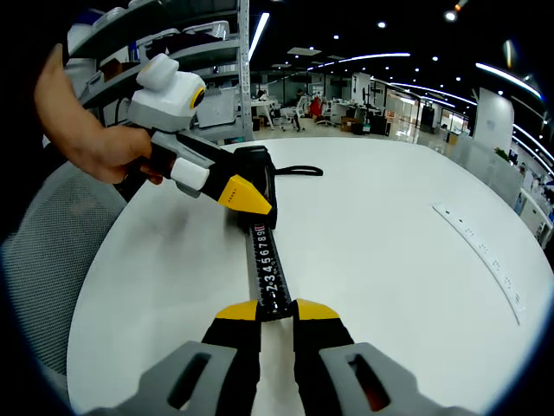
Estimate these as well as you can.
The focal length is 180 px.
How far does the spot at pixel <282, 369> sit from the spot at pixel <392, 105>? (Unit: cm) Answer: Approximately 679.6 cm.
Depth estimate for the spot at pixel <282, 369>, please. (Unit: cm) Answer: Approximately 9.6 cm.
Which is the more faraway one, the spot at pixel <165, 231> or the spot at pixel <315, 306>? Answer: The spot at pixel <165, 231>.
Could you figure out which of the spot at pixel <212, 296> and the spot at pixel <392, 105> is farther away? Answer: The spot at pixel <392, 105>.
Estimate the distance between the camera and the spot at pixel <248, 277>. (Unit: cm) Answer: Approximately 16.4 cm.
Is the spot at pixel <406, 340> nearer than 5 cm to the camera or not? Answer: No.
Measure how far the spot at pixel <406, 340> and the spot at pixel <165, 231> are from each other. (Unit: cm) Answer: Approximately 29.9 cm.
